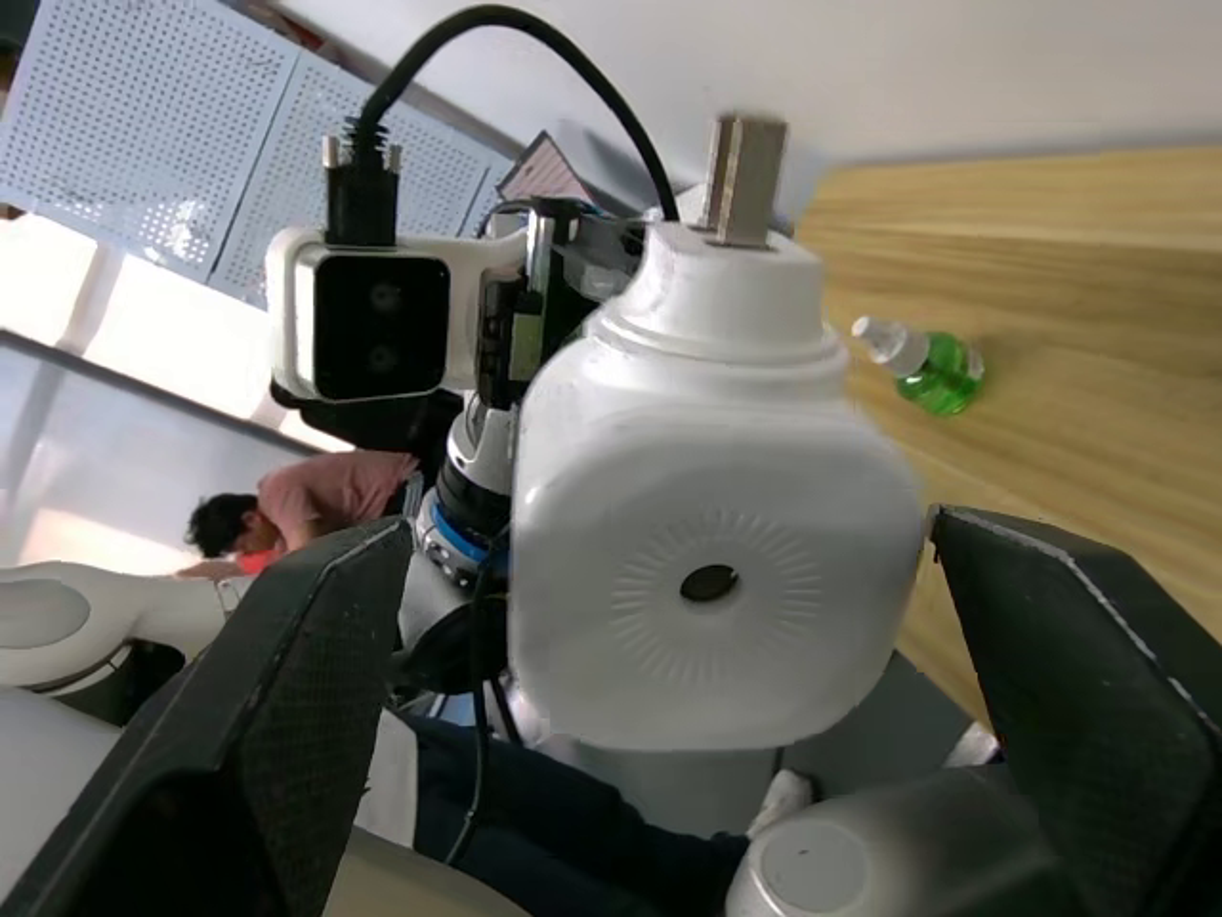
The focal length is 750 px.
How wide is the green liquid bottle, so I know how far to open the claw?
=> 1.4 in
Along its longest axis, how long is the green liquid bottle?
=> 3.3 in
